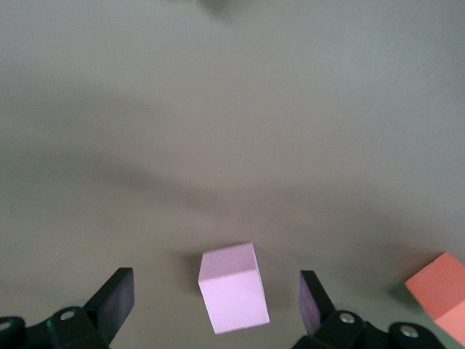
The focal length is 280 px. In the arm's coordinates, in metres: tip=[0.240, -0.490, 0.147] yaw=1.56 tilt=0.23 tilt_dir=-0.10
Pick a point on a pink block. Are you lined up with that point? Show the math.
Pink block: pixel (229, 281)
Spot straight below the gripper: (228, 190)
Gap right in the picture ≈ 0.004 m
Gap up in the picture ≈ -0.069 m
Picture right, in the arm's axes = (cos(yaw), sin(yaw)) = (cos(1.56), sin(1.56)) = (0.011, 1.000)
Picture up, in the arm's axes = (-sin(yaw), cos(yaw)) = (-1.000, 0.011)
Move = gap right × picture right + gap up × picture up = 0.004 × (0.011, 1.000) + (-0.069) × (-1.000, 0.011) = (0.069, 0.003) m
Target = tip + move = (0.240, -0.490) + (0.069, 0.003) = (0.309, -0.487) m
Distance to move = √(0.069² + 0.003²) = 0.069 m
Lined up (within 0.02 m)? 0.069 ≥ 0.02, so no
